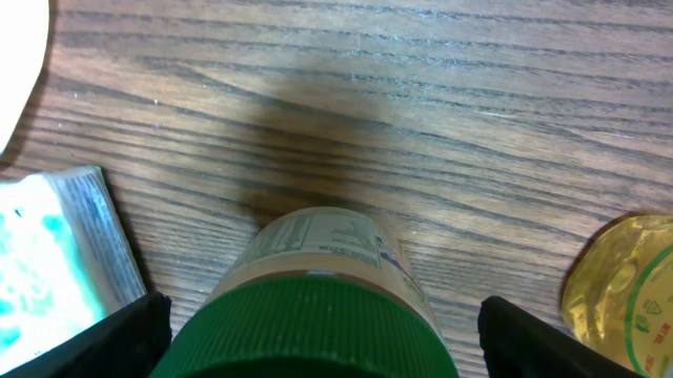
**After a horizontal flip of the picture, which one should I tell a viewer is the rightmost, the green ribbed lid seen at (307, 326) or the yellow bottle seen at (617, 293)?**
the green ribbed lid

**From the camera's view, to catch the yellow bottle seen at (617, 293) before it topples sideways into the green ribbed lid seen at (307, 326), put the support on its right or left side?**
left

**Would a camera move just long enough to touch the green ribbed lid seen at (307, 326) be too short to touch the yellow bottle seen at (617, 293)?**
yes

